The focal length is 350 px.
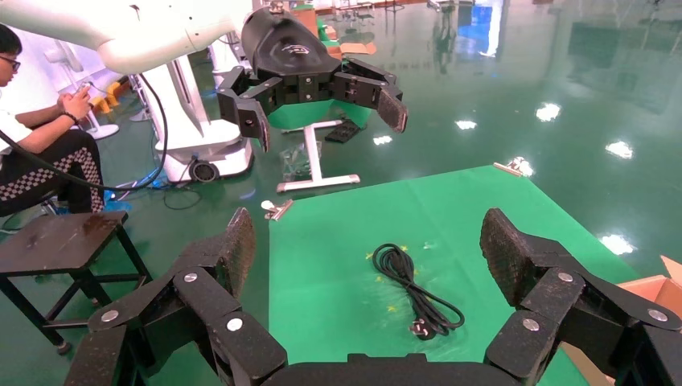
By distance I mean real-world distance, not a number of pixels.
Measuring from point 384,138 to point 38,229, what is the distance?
1.97 meters

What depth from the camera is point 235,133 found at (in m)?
2.26

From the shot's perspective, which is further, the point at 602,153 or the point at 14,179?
the point at 602,153

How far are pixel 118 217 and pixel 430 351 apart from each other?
1.21m

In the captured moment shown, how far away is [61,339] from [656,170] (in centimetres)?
297.2

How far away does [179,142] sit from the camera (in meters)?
2.17

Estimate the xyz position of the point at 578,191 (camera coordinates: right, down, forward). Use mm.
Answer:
(1216, -28, 1797)

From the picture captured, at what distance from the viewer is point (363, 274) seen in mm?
607

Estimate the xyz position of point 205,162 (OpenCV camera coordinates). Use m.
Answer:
(-0.871, -0.217, 2.210)

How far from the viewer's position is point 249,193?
2198 mm

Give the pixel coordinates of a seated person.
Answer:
(32,145)

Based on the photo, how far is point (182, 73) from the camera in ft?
6.82

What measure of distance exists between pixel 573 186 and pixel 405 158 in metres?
0.94

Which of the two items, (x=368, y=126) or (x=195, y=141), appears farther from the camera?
(x=368, y=126)

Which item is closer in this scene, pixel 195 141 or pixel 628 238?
pixel 628 238

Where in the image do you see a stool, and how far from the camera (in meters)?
(67,236), 1.166 meters

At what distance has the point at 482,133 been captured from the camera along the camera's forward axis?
2.40 meters

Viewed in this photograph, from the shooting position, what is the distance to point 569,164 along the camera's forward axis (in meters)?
2.00

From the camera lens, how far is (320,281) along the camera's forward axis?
1.973ft
